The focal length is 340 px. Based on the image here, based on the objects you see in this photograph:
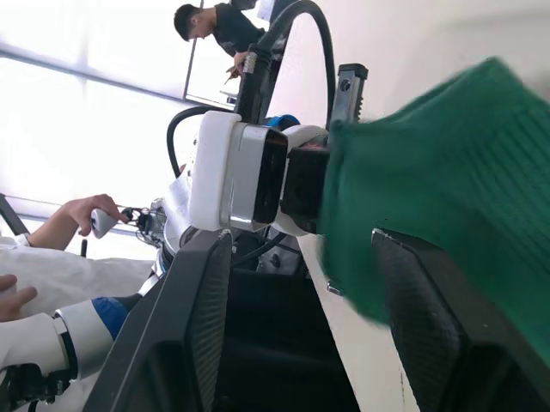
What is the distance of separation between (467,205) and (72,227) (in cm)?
89.1

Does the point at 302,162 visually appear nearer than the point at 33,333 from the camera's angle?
Yes

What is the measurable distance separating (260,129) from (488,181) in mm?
81

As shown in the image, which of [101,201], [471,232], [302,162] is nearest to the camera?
[471,232]

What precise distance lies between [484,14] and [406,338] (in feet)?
0.606

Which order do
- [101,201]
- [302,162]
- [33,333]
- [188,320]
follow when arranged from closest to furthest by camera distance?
[188,320]
[302,162]
[33,333]
[101,201]

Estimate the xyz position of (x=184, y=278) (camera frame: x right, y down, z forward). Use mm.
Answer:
(-18, 15, 68)

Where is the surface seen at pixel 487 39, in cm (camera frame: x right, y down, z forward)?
(11.0, -8.7, 17.0)

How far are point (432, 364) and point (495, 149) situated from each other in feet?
0.261

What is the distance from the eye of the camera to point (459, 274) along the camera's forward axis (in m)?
0.068

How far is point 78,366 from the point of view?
0.266 meters

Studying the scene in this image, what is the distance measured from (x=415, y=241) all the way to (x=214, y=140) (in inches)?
3.10

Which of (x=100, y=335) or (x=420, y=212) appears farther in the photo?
(x=100, y=335)

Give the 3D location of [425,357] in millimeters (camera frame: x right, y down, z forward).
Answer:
(30, 30, 67)

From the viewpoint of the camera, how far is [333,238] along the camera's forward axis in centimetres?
12.7

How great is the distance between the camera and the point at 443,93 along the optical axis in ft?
0.400

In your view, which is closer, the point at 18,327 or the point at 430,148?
the point at 430,148

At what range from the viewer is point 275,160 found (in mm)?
136

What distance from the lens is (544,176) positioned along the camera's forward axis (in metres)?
0.101

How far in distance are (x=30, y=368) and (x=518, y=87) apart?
1.110ft

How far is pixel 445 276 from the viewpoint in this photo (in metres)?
0.067

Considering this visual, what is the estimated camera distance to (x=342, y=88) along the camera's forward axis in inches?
6.72

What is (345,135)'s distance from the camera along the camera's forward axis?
0.411 ft
